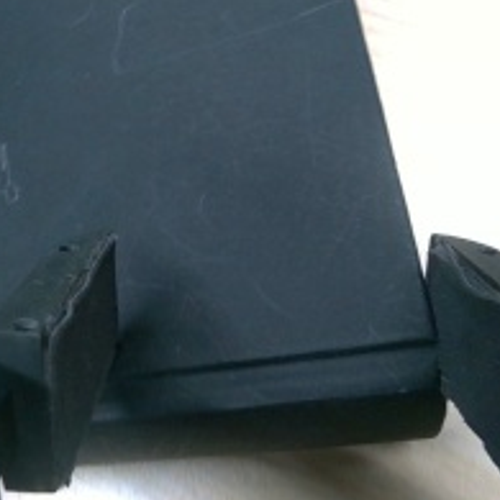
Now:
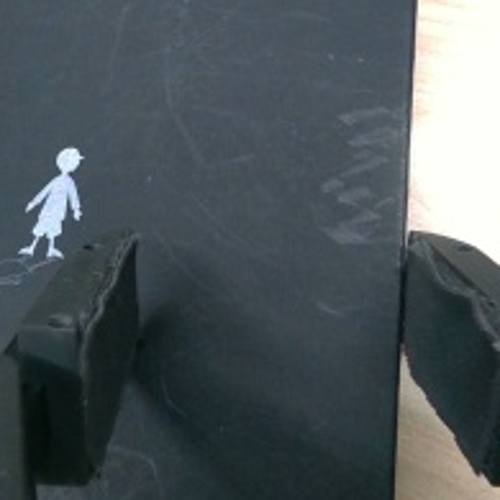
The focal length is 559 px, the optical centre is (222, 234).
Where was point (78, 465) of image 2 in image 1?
on the gripper
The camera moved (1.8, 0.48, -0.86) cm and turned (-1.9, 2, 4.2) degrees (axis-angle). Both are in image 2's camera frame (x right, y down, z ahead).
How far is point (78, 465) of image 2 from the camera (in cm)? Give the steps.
In image 1: it moves with the camera, so can't triangulate
Depth ≈ 6.9 cm
